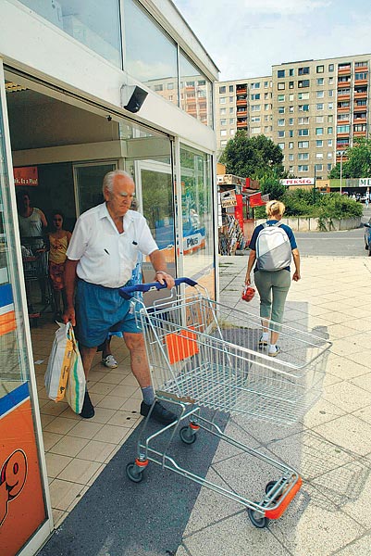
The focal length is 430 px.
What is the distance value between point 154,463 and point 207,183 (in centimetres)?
409

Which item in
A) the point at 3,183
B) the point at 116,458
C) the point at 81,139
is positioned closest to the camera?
the point at 3,183

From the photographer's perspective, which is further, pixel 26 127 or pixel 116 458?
pixel 26 127

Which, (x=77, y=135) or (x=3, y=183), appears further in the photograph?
(x=77, y=135)

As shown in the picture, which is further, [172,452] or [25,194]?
[25,194]

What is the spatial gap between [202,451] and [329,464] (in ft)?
2.92

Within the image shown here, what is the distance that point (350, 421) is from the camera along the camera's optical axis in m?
3.52

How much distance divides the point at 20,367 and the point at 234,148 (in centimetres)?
5747

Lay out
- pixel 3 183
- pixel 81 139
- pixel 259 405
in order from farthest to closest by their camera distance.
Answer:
pixel 81 139
pixel 259 405
pixel 3 183

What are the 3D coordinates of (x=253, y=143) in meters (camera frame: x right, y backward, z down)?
(9.10, -56.78, -17.88)

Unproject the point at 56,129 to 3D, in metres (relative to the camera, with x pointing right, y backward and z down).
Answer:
(-1.86, -6.17, -2.14)

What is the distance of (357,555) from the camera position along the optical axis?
217 centimetres

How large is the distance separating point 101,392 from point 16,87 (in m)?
3.70

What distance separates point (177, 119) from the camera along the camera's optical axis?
4512 mm

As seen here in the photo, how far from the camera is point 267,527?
93.4 inches

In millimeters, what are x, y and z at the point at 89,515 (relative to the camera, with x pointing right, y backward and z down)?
(-561, -2490, 1383)

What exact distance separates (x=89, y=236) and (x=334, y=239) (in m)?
19.4

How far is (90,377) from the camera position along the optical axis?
4.44 metres

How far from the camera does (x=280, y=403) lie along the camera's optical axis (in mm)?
2498

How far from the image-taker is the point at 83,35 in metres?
2.83

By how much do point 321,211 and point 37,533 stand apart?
26991 millimetres

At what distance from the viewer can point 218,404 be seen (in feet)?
8.11

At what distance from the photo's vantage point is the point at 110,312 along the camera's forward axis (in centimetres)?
330
